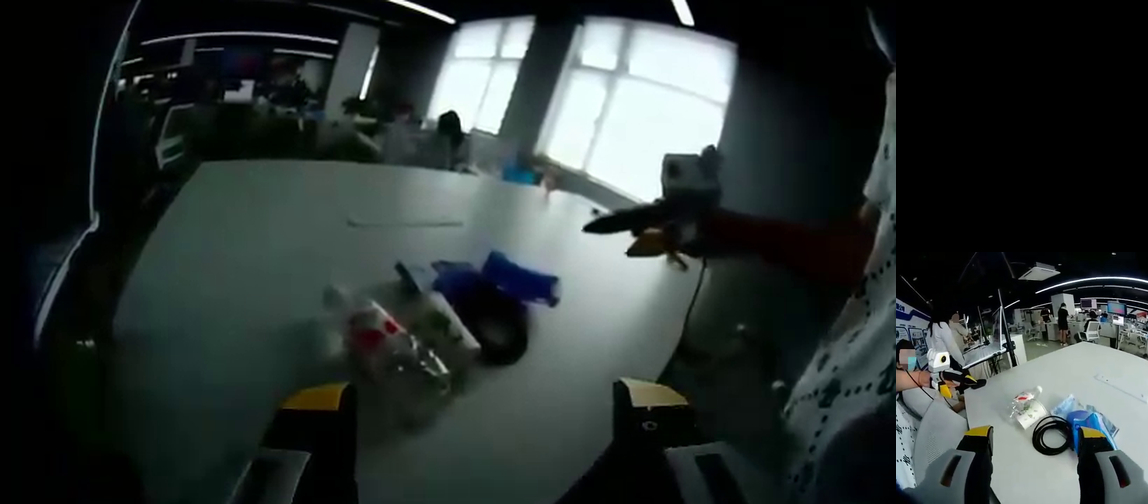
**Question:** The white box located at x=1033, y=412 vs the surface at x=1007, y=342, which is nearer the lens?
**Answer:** The white box located at x=1033, y=412

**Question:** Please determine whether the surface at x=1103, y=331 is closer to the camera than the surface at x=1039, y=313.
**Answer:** Yes

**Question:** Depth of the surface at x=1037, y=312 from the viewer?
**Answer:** 4.87 meters

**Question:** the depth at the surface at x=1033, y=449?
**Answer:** 0.25 meters

